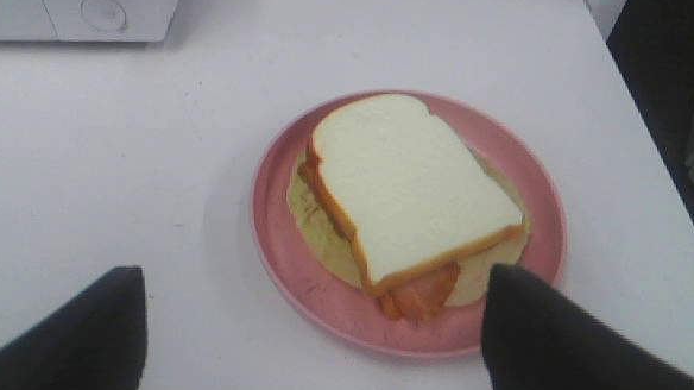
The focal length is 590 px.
the pink plate seen at (x=335, y=306) from gripper fingertips	26cm
TCP correction for the button seen at (x=103, y=12)	17cm left and 1cm up
jaw tip to the sandwich seen at (x=399, y=208) distance	25cm
forward reach from the jaw tips to the button seen at (x=103, y=12)	41cm
